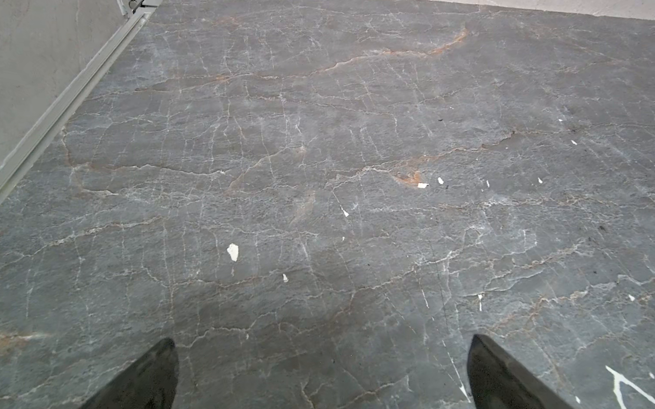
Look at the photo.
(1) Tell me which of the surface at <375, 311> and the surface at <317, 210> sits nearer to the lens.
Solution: surface at <375, 311>
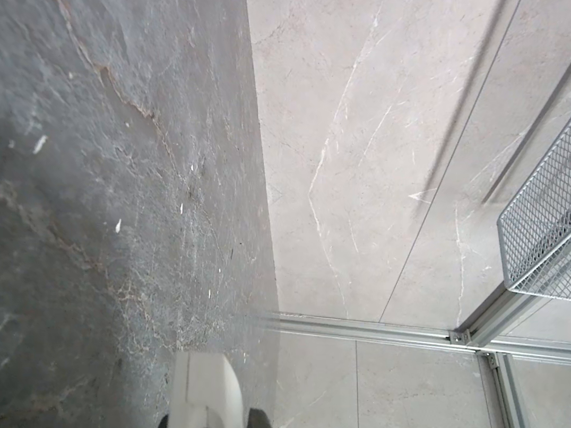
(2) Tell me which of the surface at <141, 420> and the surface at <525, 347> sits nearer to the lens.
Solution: surface at <141, 420>
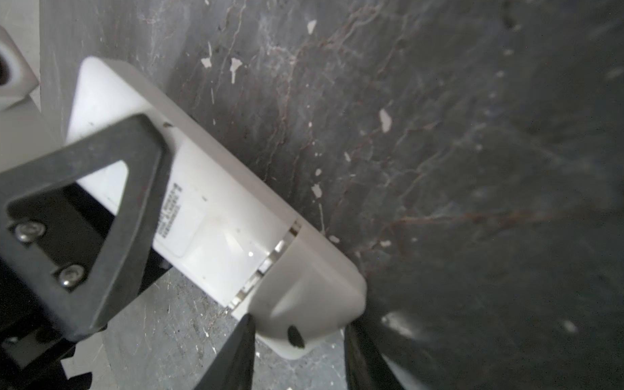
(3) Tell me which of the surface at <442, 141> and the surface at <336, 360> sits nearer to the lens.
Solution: surface at <442, 141>
